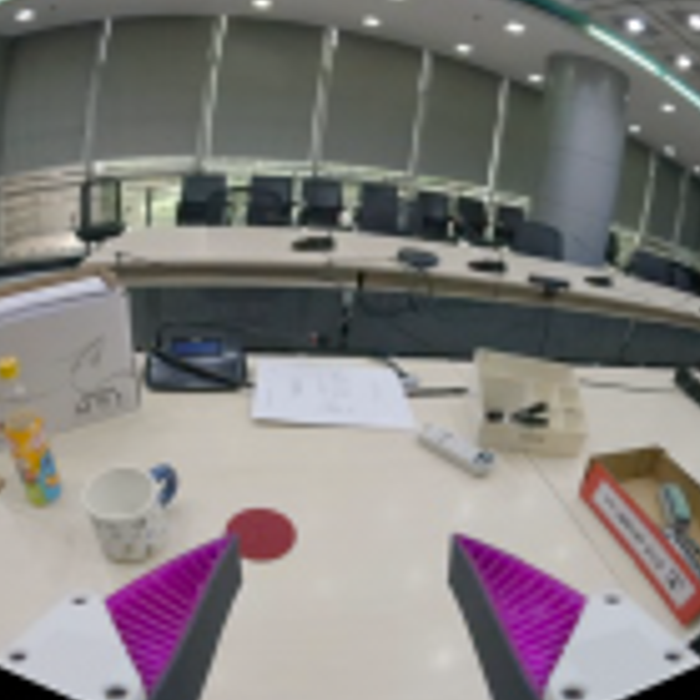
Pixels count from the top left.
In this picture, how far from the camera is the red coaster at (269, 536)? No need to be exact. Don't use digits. Fifty-one centimetres
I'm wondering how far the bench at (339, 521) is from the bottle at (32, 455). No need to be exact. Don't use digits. Forty-two centimetres
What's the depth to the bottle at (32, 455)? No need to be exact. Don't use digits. Forty-four centimetres
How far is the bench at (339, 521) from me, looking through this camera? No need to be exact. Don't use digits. Fifty-five centimetres
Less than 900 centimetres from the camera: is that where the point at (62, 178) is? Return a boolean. True
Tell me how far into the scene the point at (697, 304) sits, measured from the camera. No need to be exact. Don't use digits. Two hundred eighty-eight centimetres
